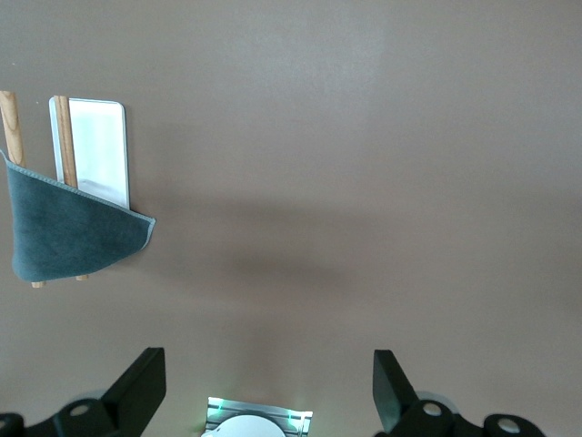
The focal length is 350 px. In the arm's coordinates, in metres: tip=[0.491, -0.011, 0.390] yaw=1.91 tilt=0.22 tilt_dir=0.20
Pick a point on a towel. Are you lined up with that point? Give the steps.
Towel: at (66, 228)
Where the gripper would land: (294, 186)
Gap right in the image ≈ -0.286 m
Gap up in the image ≈ -0.026 m
Image right, in the arm's axes = (cos(yaw), sin(yaw)) = (cos(1.91), sin(1.91)) = (-0.333, 0.943)
Image up, in the arm's axes = (-sin(yaw), cos(yaw)) = (-0.943, -0.333)
Move = gap right * image right + gap up * image up = -0.286 * (-0.333, 0.943) + (-0.026) * (-0.943, -0.333) = (0.120, -0.261) m
New position = tip + move = (0.491, -0.011) + (0.120, -0.261) = (0.611, -0.272) m
Distance to move = sqrt(0.120^2 + (-0.261)^2) = 0.287 m
Lined up (within 0.02 m)? 0.287 >= 0.02, so no
